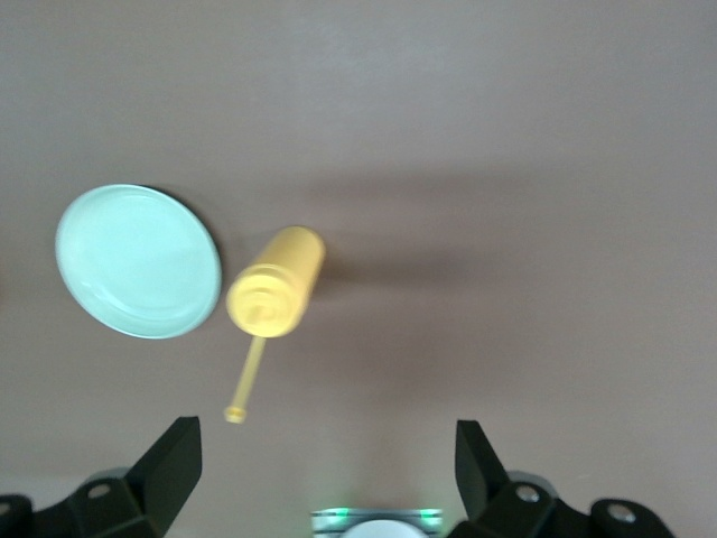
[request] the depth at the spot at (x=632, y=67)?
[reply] 44.7 cm
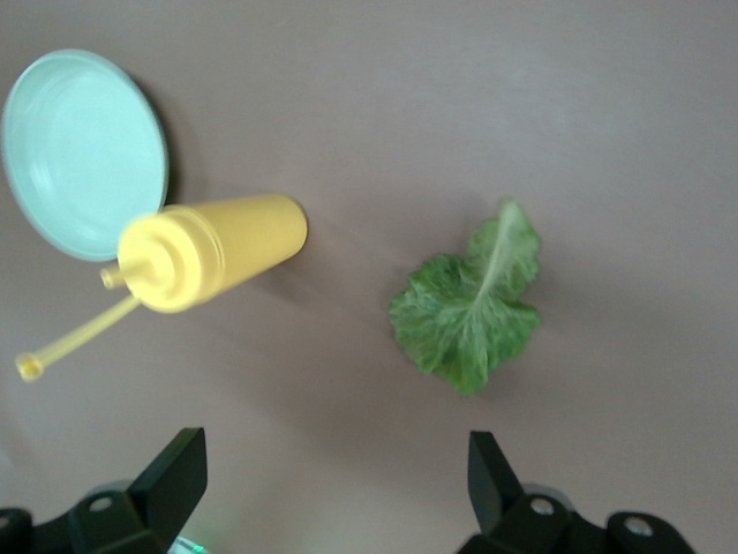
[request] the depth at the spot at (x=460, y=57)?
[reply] 34.8 cm
